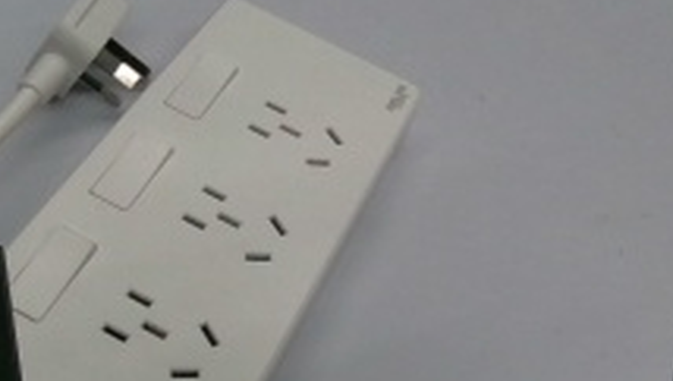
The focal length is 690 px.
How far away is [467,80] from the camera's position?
31.1 cm

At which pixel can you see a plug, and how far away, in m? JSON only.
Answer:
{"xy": [92, 42], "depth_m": 0.236}

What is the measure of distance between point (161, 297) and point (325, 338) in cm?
5.9

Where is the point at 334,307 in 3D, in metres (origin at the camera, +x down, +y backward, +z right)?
(0.040, -0.234, -0.001)

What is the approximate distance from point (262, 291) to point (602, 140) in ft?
0.591

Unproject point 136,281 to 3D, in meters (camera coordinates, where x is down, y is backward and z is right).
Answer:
(0.027, -0.197, -0.059)

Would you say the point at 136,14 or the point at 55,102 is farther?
the point at 136,14

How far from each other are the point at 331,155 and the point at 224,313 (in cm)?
7.1

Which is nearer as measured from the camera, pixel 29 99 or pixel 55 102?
pixel 29 99

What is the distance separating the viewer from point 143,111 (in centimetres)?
23.2

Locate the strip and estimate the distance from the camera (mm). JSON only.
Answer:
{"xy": [218, 278], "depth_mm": 204}

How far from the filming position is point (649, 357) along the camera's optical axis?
0.822 feet

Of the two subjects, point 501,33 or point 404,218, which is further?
point 501,33

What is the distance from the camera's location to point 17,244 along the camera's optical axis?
19.6 cm

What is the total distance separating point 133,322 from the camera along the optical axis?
190 millimetres

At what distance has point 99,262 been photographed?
0.198 metres

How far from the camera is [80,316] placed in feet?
0.616

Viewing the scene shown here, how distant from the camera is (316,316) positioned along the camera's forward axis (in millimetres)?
230

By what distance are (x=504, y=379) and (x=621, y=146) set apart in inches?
5.15
